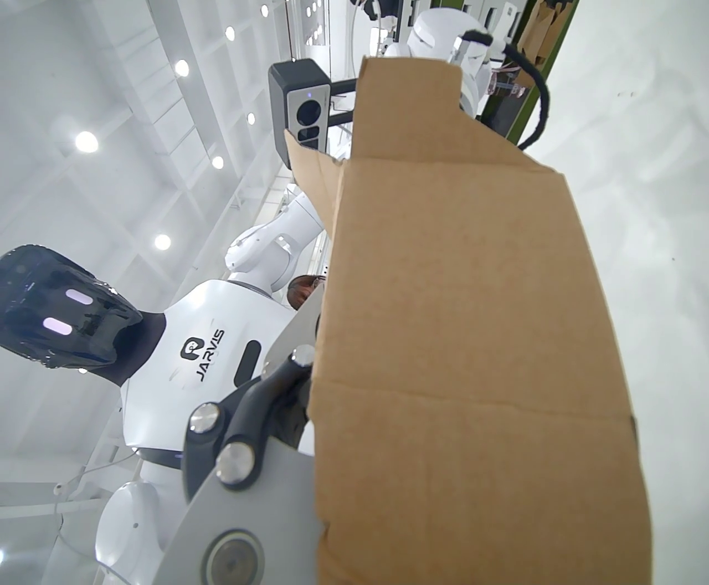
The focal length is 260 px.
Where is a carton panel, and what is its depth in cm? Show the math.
Position in the image: (470, 332)
Endpoints: (318, 335), (609, 313)
Apparent span = √((609 − 318)² + (335 − 313)²) = 292 px
True span ≈ 7.0 cm
Distance = focal length × true span ÷ apparent span = 260 × 7.0 ÷ 292 = 6.2 cm
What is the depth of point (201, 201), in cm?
486.3
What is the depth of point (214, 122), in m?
4.642
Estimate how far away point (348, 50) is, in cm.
559.5
